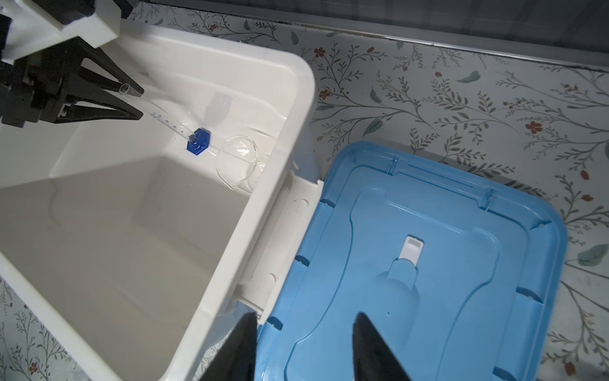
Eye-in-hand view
| the blue lid @ column 418, row 258 observed depth | 26.7 centimetres |
| z offset point column 154, row 105 from point column 495, row 284 | 12.6 centimetres |
| distance camera to point column 496, row 239 | 25.2 centimetres |
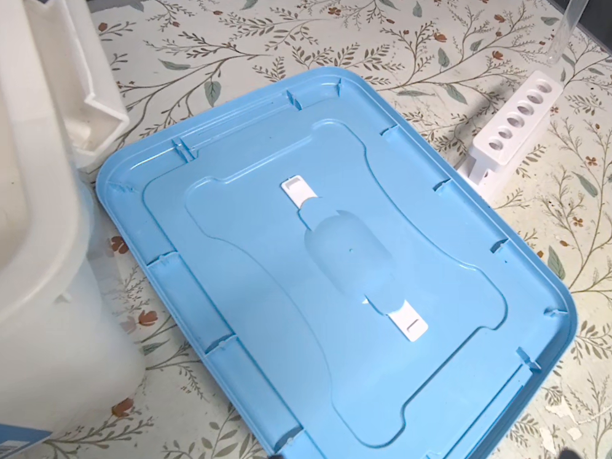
| the rack @ column 518, row 125 observed depth | 35.9 centimetres |
| z offset the lid @ column 277, row 286 from point column 3, row 8 | 12.1 centimetres |
| distance camera to point column 35, row 418 | 23.7 centimetres |
